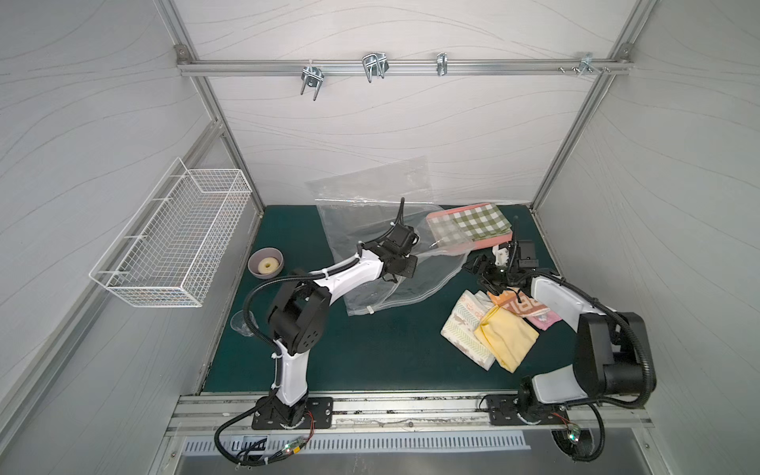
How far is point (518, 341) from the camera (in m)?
0.855
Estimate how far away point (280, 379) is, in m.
0.596
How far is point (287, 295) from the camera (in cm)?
52.0
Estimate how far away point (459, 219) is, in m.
1.192
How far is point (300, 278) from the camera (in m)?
0.520
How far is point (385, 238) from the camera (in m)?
0.750
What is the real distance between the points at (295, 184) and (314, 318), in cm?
80.4
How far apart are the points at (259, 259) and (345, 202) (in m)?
0.424
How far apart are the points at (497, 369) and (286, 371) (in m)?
0.588
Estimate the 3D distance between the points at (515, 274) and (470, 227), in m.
0.477
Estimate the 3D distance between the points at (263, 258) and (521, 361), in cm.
88.5
